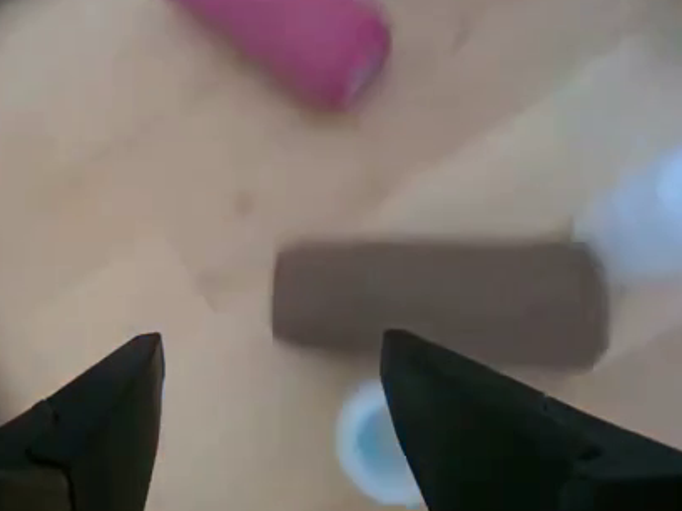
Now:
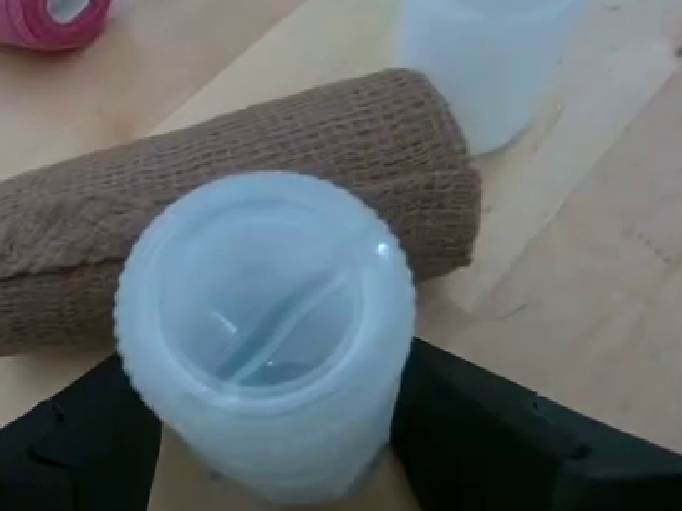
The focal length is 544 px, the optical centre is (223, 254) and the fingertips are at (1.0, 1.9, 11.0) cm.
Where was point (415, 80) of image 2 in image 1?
[591, 270]
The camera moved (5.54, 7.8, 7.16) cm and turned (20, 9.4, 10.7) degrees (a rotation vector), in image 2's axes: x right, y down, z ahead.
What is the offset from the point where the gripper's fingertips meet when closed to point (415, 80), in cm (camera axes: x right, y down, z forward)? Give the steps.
Same point in image 1: (591, 270)
Lens distortion: small
With the camera's turn undone = (591, 270) rotated by (-20, -9.4, -10.7) degrees = (501, 398)
Shift in y = 398 - 80 = 318 px
Pixels from centre = 398 - 254 = 144 px
Depth = (focal length * move down - pixels from centre * move ahead) / shift = (544 * 7.8 - 144 * 7.16) / 318 = (4243.2 - 1031.04) / 318 = 3212.16 / 318 = 10.1 cm
Right of the camera = (x - centre x) * depth / focal length = (415 - 223) * 10.1 / 544 = 3.6 cm
Down from the camera = (y - centre y) * depth / focal length = (80 - 254) * 10.1 / 544 = -3.2 cm
Offset = (right, down, depth) - fingertips = (3.6, -3.2, 10.1) - (1.0, 1.9, 11.0) = (2.6, -5.1, -0.9) cm
Between the fingers? no
